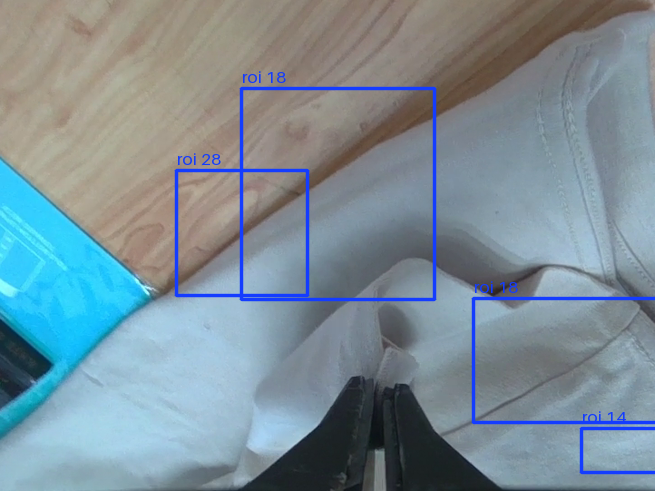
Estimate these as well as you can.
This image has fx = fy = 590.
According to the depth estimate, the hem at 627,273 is 0.202m from the camera.
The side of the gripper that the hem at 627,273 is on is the right.
